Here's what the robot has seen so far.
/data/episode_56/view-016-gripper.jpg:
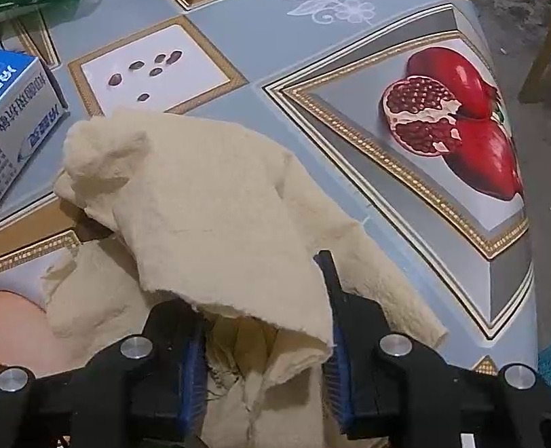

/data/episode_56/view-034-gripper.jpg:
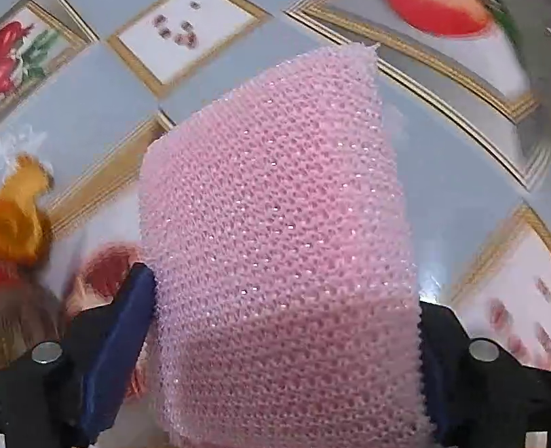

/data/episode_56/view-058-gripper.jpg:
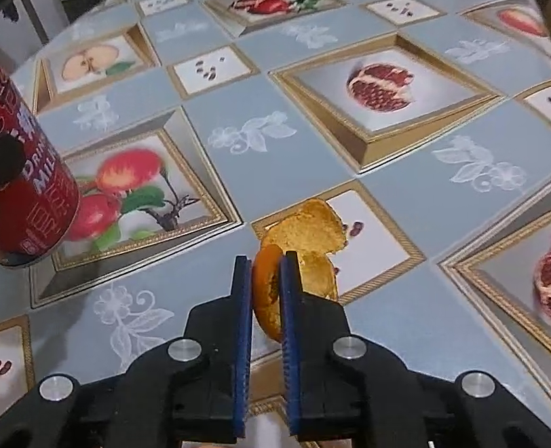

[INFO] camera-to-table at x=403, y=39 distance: 33.4 centimetres
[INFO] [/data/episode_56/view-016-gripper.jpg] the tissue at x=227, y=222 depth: 8.7 centimetres
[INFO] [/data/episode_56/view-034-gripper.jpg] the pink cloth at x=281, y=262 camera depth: 9.6 centimetres
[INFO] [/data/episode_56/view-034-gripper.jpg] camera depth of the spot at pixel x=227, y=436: 10.6 centimetres
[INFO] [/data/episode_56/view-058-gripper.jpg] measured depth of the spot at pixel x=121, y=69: 36.4 centimetres
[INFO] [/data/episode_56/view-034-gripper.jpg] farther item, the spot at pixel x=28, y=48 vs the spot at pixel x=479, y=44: the spot at pixel x=28, y=48
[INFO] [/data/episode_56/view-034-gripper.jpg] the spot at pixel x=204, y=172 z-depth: 11.5 centimetres
